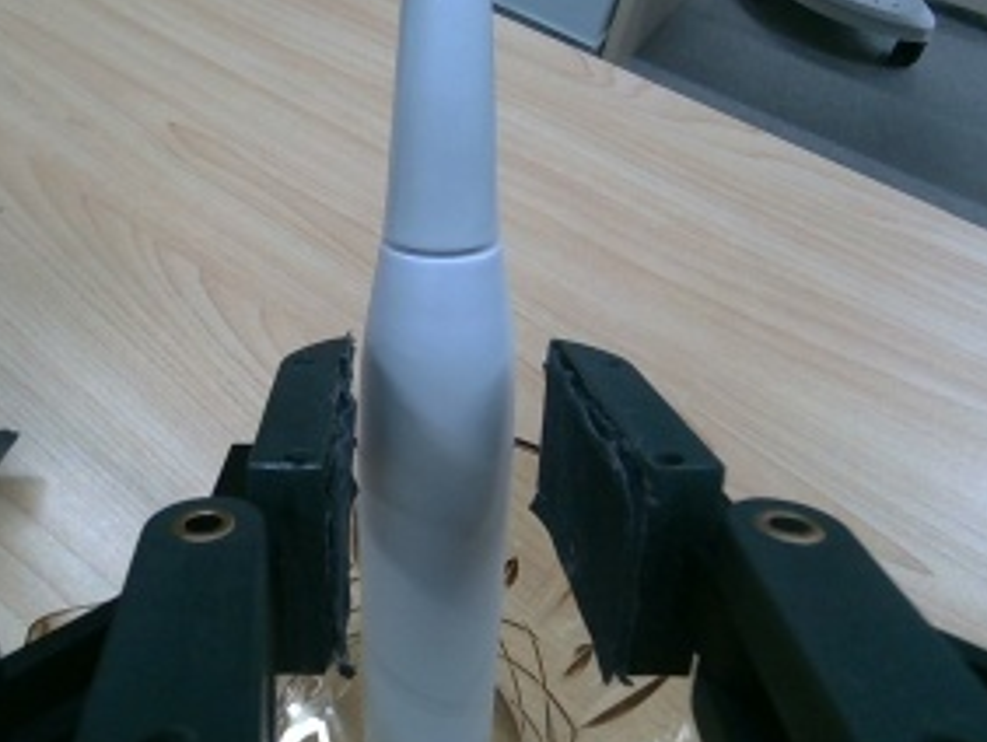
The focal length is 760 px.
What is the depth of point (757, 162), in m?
0.348
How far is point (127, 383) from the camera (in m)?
0.256
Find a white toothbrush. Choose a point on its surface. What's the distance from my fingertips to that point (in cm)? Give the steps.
Where the fingertips would meet: pixel (443, 397), depth ~ 11.2 cm
White toothbrush: pixel (439, 425), depth ~ 9.0 cm
Ahead = object depth - fingertip depth = 9.0 - 11.2 = -2.2 cm
Right of the fingertips ~ -0.2 cm
Down from the fingertips ~ 0.2 cm
Straight-line distance = sqrt(ahead**2 + right**2 + down**2) = sqrt((-2.2)**2 + (-0.2)**2 + 0.2**2) = 2.2 cm
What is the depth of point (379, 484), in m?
0.096
